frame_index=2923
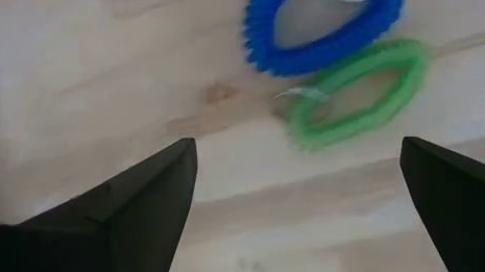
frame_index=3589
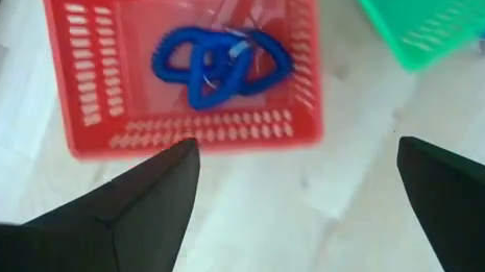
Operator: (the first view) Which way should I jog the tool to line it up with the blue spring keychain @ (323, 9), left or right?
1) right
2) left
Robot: 1)
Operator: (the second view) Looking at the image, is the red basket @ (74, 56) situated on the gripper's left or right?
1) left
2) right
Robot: 1)
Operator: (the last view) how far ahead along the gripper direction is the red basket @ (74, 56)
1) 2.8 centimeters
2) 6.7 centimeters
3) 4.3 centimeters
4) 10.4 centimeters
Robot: 4)
